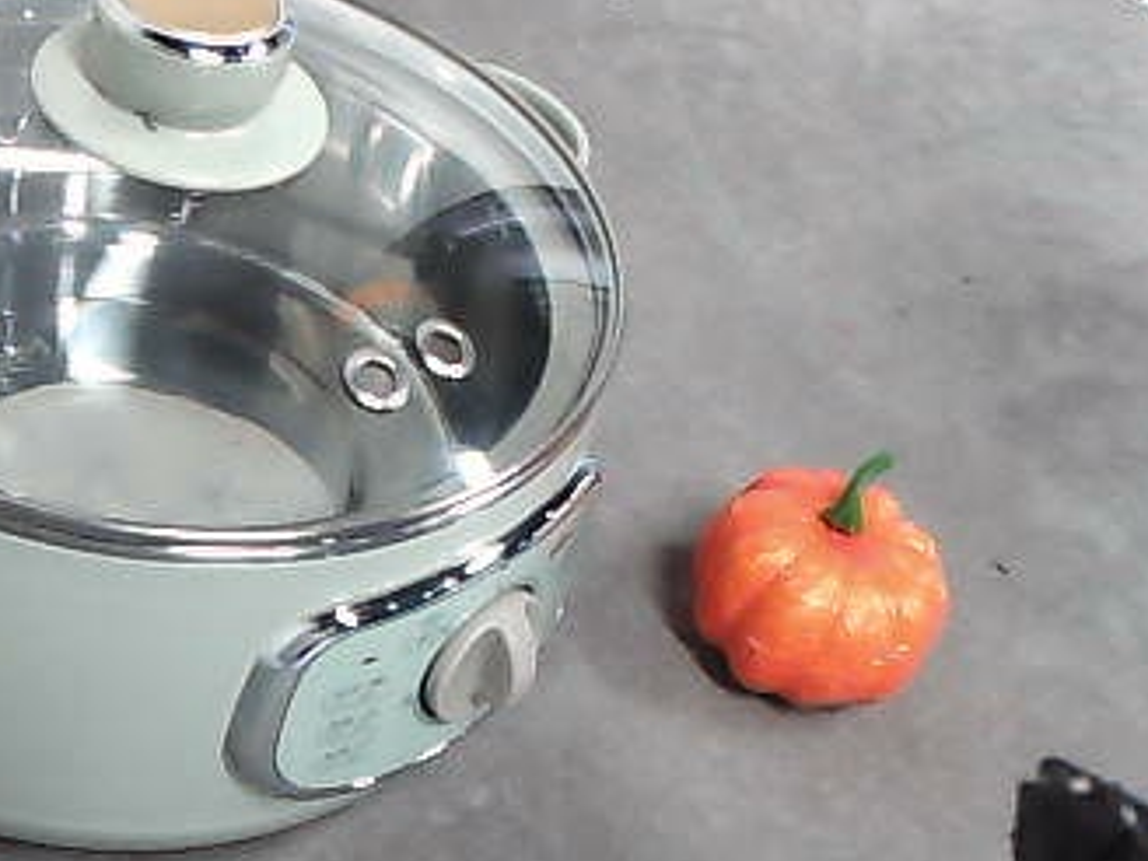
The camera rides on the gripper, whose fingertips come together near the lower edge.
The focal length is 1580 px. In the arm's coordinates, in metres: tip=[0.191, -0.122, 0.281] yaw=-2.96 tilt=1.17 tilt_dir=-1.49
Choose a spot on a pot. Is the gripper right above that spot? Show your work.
Pot: pixel (64, 603)
Where the gripper would land: below the picture
Error right in the picture ~ -0.057 m
Error up in the picture ~ 0.150 m
Picture right, in the arm's axes = (cos(yaw), sin(yaw)) = (cos(-2.96), sin(-2.96)) = (-0.984, -0.181)
Picture up, in the arm's axes = (-sin(yaw), cos(yaw)) = (0.181, -0.984)
Move = error right * picture right + error up * picture up = -0.057 * (-0.984, -0.181) + 0.150 * (0.181, -0.984) = (0.083, -0.137) m
Goal = tip + move = (0.191, -0.122) + (0.083, -0.137) = (0.274, -0.259) m
Length of the move = sqrt(0.083**2 + (-0.137)**2) = 0.160 m
Lined up (within 0.02 m)? 0.160 >= 0.02, so no
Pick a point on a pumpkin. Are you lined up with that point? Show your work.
Pumpkin: pixel (824, 589)
Where the gripper would land: below the picture
Error right in the picture ~ 0.161 m
Error up in the picture ~ 0.261 m
Picture right, in the arm's axes = (cos(yaw), sin(yaw)) = (cos(-2.96), sin(-2.96)) = (-0.984, -0.181)
Picture up, in the arm's axes = (-sin(yaw), cos(yaw)) = (0.181, -0.984)
Move = error right * picture right + error up * picture up = 0.161 * (-0.984, -0.181) + 0.261 * (0.181, -0.984) = (-0.111, -0.286) m
Goal = tip + move = (0.191, -0.122) + (-0.111, -0.286) = (0.080, -0.408) m
Length of the move = sqrt((-0.111)**2 + (-0.286)**2) = 0.307 m
Lined up (within 0.02 m)? 0.307 >= 0.02, so no
